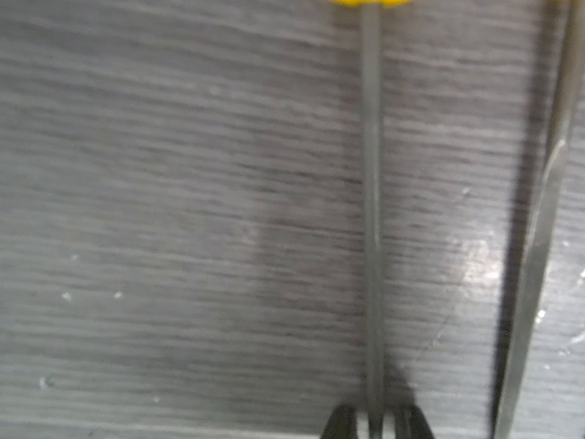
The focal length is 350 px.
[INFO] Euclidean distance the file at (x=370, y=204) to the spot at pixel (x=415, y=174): 10 mm
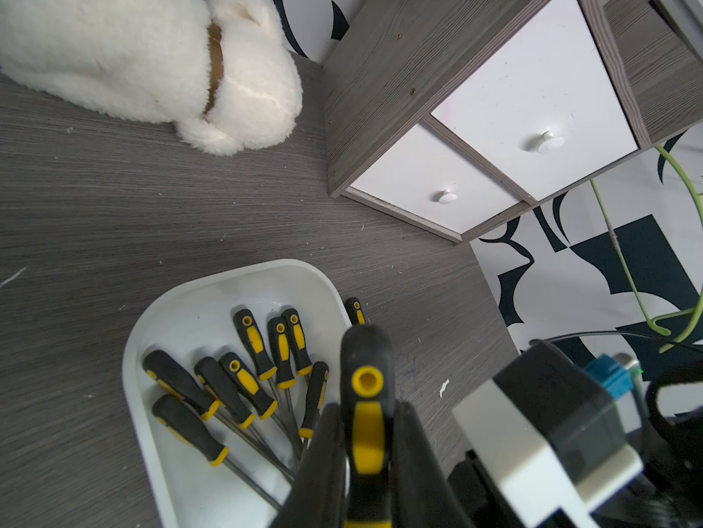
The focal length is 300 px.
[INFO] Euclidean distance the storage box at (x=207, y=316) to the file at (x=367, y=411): 219 mm
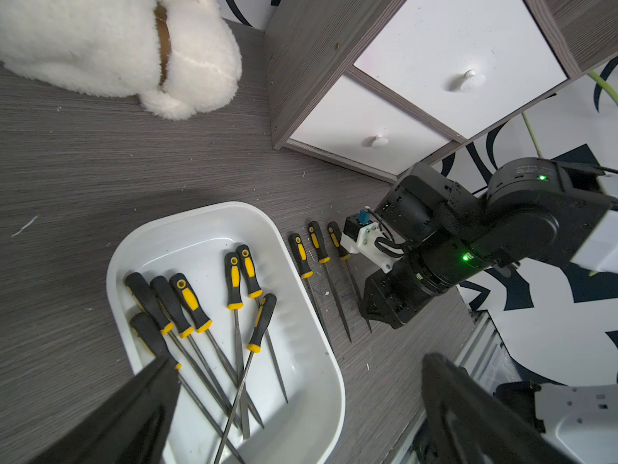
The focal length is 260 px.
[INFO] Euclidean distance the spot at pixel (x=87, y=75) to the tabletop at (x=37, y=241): 157 mm
